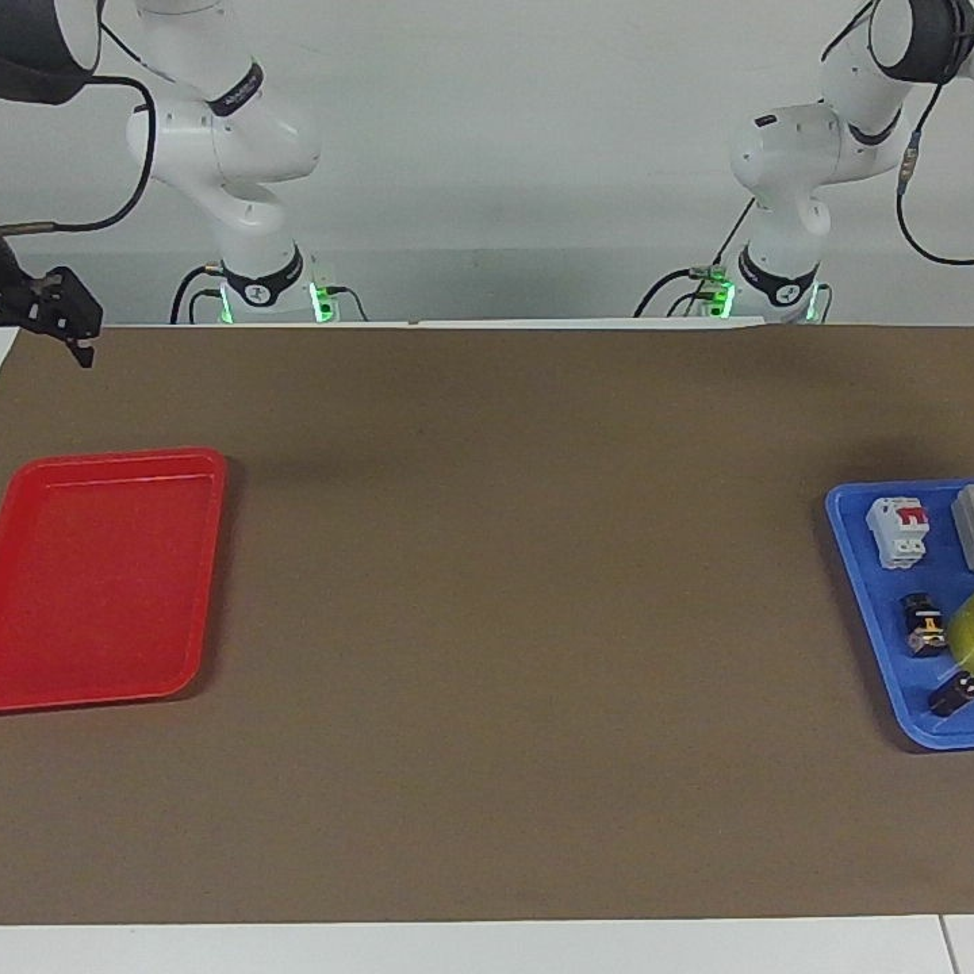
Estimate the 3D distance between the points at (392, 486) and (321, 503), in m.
0.09
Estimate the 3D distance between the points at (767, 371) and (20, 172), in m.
1.53
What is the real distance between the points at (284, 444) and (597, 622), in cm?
48.0
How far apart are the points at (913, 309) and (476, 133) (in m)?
1.20
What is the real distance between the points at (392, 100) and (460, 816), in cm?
133.8
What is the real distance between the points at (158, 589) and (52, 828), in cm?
27.0
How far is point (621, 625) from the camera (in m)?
0.96
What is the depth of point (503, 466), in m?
1.09
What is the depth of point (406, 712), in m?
0.90
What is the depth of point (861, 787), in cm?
85.8
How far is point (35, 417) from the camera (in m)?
1.12
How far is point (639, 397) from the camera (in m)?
1.17
